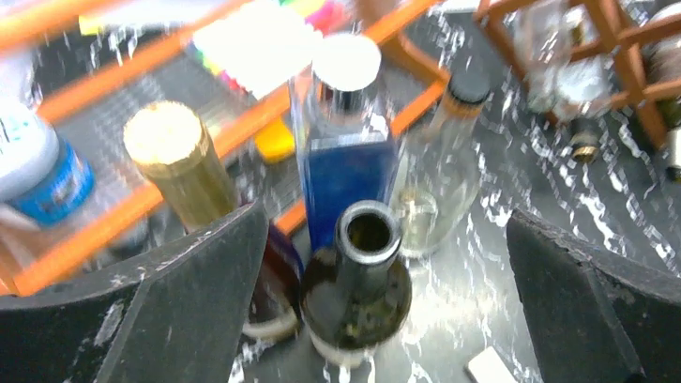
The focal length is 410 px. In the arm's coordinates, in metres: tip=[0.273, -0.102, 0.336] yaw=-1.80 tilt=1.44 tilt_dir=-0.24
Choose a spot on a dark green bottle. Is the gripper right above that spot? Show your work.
Dark green bottle: pixel (356, 294)
Spot straight below the gripper: (373, 249)
Error right in the image ~ -0.005 m
Error up in the image ~ -0.009 m
Image right, in the arm's axes = (cos(yaw), sin(yaw)) = (cos(-1.80), sin(-1.80)) = (-0.227, -0.974)
Image up, in the arm's axes = (-sin(yaw), cos(yaw)) = (0.974, -0.227)
Move = error right * image right + error up * image up = -0.005 * (-0.227, -0.974) + (-0.009) * (0.974, -0.227) = (-0.008, 0.007) m
Target = tip + move = (0.273, -0.102) + (-0.008, 0.007) = (0.265, -0.095) m
Distance to move = sqrt((-0.008)**2 + 0.007**2) = 0.011 m
Lined up (within 0.02 m)? 0.011 < 0.02, so yes
